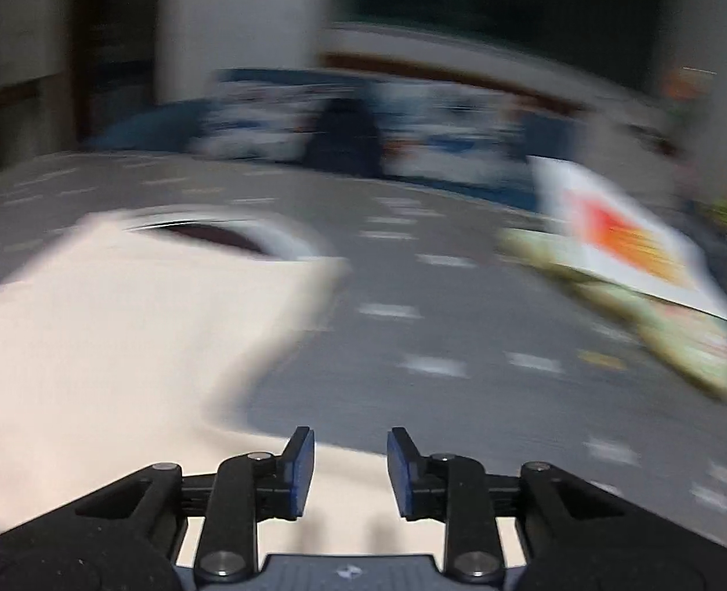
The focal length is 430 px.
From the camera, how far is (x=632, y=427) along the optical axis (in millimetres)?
267

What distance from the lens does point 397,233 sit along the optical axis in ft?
1.55

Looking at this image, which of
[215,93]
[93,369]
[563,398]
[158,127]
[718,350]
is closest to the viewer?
[93,369]

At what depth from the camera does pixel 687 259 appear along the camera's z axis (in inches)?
19.67

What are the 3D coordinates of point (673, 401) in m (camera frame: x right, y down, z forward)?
(0.270, 0.085, 0.294)

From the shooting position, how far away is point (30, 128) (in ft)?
7.15

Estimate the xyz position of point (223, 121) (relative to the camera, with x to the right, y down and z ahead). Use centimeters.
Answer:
(-60.9, -78.4, 173.8)

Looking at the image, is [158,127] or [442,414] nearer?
[442,414]

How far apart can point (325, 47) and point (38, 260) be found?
208.3cm

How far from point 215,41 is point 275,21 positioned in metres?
0.34

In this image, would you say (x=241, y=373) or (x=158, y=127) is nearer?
(x=241, y=373)

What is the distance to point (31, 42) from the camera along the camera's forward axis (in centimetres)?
184.9

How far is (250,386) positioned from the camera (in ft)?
0.86

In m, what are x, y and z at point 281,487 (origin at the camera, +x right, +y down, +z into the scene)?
(-0.017, 0.041, 0.085)

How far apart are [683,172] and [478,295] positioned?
1.94 m

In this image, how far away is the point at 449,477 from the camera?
8.7 cm

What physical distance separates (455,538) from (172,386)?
0.23m

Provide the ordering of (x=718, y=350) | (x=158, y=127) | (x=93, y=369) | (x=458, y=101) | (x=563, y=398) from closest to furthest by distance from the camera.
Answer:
(x=93, y=369), (x=563, y=398), (x=718, y=350), (x=158, y=127), (x=458, y=101)

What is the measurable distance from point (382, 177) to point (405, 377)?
52.26 inches

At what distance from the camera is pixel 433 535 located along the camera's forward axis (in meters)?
0.19

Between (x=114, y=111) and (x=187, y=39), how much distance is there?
1.37 metres

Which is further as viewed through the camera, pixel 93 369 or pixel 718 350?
pixel 718 350

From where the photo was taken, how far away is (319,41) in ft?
6.08
